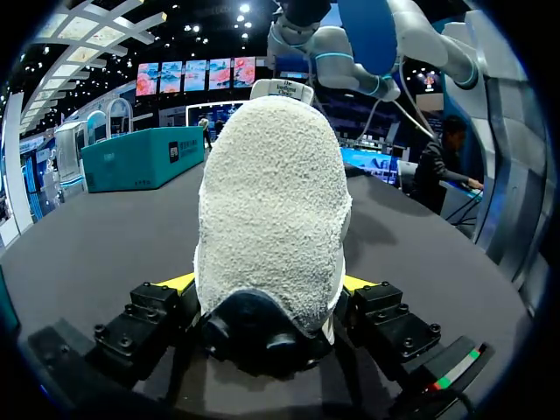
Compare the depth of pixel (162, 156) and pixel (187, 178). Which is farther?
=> pixel (187, 178)
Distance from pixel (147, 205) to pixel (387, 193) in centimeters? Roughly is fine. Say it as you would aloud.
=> fifty-one centimetres
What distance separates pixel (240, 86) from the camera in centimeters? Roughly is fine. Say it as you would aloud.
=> four hundred forty-one centimetres
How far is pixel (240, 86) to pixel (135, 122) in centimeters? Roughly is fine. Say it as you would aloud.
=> three hundred sixty-two centimetres
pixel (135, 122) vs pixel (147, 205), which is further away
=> pixel (135, 122)
